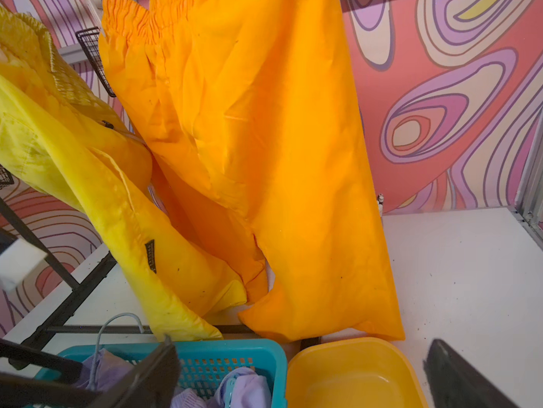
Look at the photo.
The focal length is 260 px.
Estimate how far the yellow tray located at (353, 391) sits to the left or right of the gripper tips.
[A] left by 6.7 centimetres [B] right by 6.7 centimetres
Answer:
B
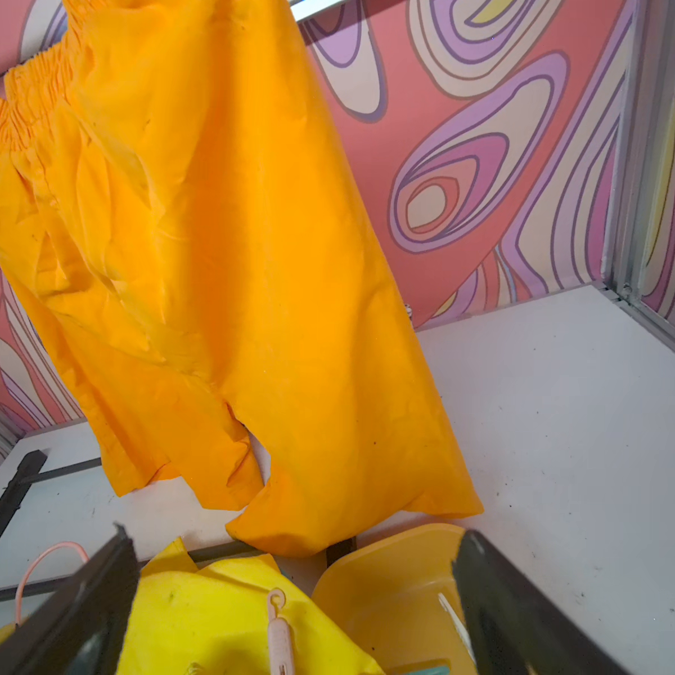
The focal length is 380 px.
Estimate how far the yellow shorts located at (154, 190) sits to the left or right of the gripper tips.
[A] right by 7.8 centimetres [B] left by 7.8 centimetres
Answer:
B
